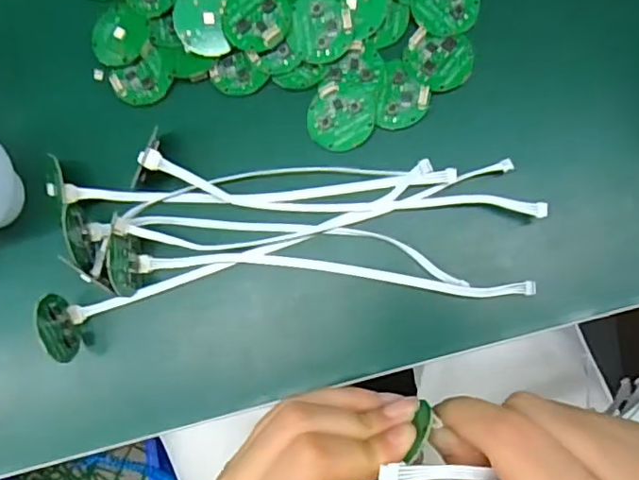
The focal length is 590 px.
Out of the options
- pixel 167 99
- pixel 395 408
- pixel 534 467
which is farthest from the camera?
pixel 167 99

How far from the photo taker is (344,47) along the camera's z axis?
1.014ft

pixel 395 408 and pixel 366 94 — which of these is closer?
pixel 395 408

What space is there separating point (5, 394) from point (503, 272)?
274 mm

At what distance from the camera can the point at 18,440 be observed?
306 mm

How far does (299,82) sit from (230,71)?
3.7 cm

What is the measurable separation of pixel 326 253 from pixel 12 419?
0.192 metres

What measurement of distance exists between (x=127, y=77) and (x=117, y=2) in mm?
41

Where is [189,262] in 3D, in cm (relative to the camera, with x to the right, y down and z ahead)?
(-7.0, 1.2, 31.1)

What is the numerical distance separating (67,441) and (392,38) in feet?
0.893

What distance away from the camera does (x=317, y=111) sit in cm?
31.2

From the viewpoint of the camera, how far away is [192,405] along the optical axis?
306mm

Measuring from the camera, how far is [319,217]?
306mm

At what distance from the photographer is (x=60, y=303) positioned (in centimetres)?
30.2

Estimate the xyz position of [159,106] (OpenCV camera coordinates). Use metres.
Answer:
(-0.086, -0.071, 0.321)

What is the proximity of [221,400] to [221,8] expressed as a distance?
8.03 inches

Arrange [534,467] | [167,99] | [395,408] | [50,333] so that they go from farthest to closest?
[167,99] → [50,333] → [395,408] → [534,467]

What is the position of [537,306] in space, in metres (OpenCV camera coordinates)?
(0.109, 0.034, 0.295)

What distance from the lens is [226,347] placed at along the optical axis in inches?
12.15

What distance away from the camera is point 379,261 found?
0.301 m

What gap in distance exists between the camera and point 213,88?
318mm

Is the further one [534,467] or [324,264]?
[324,264]
